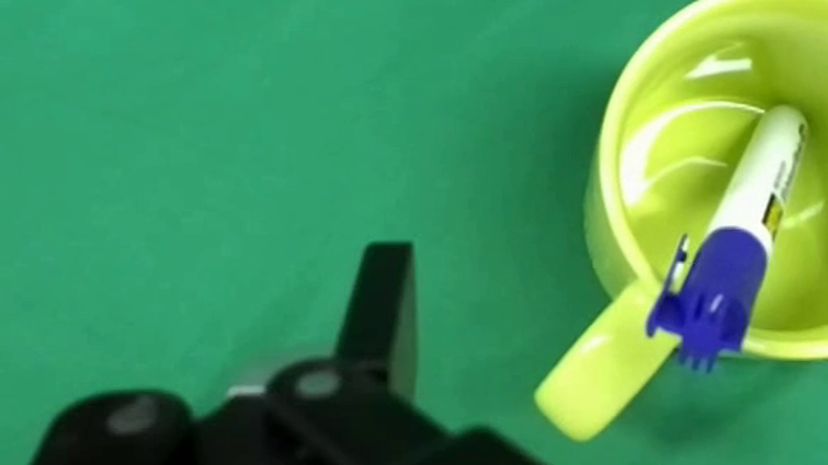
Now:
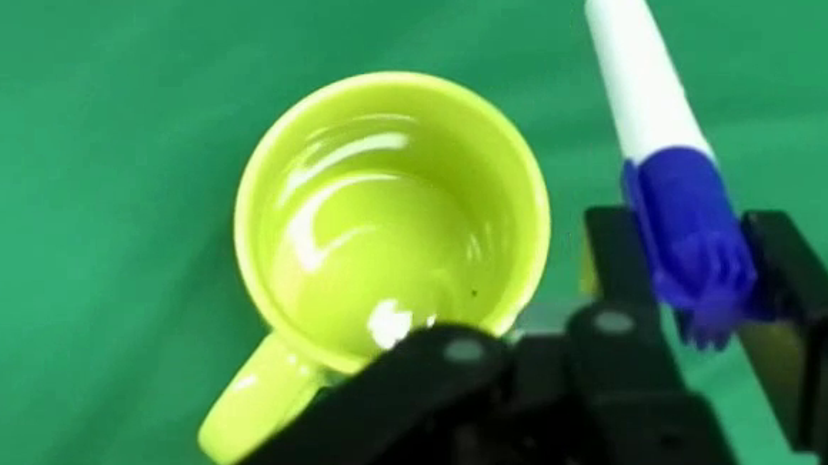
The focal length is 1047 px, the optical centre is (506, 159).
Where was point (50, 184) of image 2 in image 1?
[375, 73]
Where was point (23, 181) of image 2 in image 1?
[347, 70]
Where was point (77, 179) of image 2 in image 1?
[403, 68]
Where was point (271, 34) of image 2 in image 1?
out of view
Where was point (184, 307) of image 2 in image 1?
[518, 213]
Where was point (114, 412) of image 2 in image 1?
[446, 323]
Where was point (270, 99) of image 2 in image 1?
out of view
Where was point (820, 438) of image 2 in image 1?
on the gripper
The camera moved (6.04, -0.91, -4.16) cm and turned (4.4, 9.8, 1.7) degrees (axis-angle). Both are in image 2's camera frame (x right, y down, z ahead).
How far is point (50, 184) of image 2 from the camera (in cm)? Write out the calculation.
In image 1: (375, 73)
Lens distortion: small
Without the rotation = (375, 73) rotated by (-4.4, -9.8, -1.7) degrees = (187, 159)
Shift in x = 187 − 50 = 137 px
Pixels from centre = 187 − 506 = -319 px
Depth = (focal length × move right − pixels from centre × move ahead) / shift = (1047 × 6.04 − (-319) × (-4.16)) / 137 = (6323.88 − 1327.04) / 137 = 4996.84 / 137 = 36.5 cm
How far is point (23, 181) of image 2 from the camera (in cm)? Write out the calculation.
In image 1: (347, 70)
Lens distortion: small
Without the rotation = (347, 70) rotated by (-4.4, -9.8, -1.7) degrees = (156, 156)
Shift in x = 156 − 23 = 133 px
Pixels from centre = 156 − 506 = -350 px
Depth = (focal length × move right − pixels from centre × move ahead) / shift = (1047 × 6.04 − (-350) × (-4.16)) / 133 = (6323.88 − 1456) / 133 = 4867.88 / 133 = 36.6 cm
